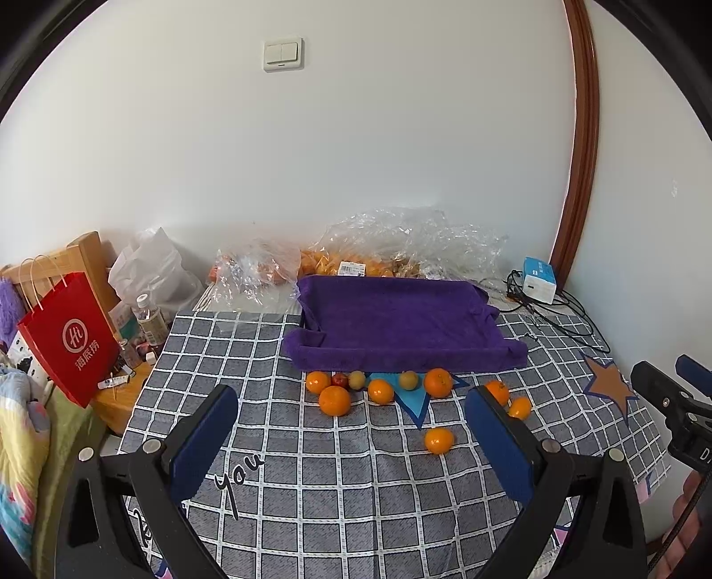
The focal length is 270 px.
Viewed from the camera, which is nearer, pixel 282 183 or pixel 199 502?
pixel 199 502

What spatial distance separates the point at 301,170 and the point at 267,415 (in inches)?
20.20

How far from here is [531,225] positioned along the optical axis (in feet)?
2.06

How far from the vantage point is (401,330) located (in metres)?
0.46

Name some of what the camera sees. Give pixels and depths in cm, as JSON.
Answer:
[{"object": "purple tray", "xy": [401, 321], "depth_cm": 47.6}, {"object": "fruits", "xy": [381, 391], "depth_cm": 33.1}]

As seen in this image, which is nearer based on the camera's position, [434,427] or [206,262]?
[434,427]

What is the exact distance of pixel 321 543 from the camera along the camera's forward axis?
192 mm

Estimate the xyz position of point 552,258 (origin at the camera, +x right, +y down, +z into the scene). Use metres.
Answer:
(0.622, -0.158, 0.675)

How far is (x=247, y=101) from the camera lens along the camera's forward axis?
17.81 inches

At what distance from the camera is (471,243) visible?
0.58 metres

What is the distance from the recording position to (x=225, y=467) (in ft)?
0.81

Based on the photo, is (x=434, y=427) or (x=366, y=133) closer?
(x=434, y=427)

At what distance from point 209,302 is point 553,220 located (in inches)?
35.69

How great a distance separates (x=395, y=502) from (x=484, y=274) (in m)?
0.55

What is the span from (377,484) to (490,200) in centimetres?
66.7

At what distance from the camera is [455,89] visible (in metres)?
0.44

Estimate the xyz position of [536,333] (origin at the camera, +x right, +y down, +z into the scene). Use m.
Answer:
(0.368, 0.049, 0.456)

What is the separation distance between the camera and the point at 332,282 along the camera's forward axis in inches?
20.69
